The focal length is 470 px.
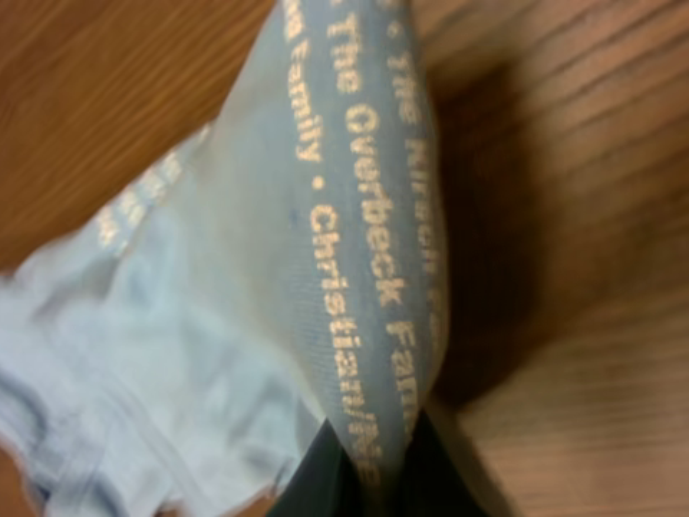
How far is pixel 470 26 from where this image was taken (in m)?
0.148

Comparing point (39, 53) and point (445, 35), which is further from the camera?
point (39, 53)

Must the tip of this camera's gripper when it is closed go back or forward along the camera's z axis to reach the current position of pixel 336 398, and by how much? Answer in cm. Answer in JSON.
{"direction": "back", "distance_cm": 1.9}

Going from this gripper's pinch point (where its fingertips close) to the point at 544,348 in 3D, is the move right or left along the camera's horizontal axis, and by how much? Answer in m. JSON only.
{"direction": "right", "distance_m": 0.068}

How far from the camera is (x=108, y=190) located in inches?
10.12

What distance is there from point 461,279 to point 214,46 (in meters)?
0.140

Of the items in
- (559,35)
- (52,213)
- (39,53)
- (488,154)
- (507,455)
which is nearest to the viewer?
(559,35)

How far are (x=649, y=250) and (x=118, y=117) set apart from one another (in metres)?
0.240

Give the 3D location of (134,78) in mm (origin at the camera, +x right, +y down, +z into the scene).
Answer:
(-99, -85, 225)

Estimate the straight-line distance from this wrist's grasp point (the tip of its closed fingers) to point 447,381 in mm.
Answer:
105

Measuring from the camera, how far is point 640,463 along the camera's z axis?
16.2cm

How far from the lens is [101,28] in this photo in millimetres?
226

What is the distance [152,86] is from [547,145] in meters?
0.177

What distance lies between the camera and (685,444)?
0.502 ft

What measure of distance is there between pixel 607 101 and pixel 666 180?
30 mm

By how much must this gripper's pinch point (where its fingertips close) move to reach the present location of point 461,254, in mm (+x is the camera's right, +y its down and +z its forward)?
(38, -36, 78)

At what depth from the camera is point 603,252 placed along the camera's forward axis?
0.487ft

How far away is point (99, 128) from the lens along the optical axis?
24.7cm

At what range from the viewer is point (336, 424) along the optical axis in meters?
0.077

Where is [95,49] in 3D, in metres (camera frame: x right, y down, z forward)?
(-0.120, -0.101, 0.232)

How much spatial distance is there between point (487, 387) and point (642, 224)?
0.276ft

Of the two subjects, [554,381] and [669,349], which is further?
[554,381]

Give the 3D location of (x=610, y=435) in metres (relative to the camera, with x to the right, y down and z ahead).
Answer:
(0.099, 0.066, 0.165)

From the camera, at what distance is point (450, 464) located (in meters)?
0.065

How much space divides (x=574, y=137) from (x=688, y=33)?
3.9cm

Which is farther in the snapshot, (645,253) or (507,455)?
(507,455)

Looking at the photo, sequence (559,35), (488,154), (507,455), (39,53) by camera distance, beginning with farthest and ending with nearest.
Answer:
(39,53) > (507,455) > (488,154) > (559,35)
